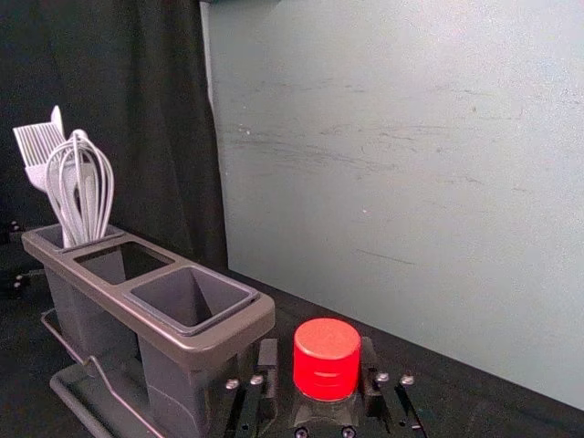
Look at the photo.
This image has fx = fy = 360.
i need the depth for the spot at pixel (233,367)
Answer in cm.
19.5 centimetres
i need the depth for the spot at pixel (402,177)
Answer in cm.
67.6 centimetres
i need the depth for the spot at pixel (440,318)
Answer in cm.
71.3 centimetres
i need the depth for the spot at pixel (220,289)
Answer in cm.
22.0 centimetres
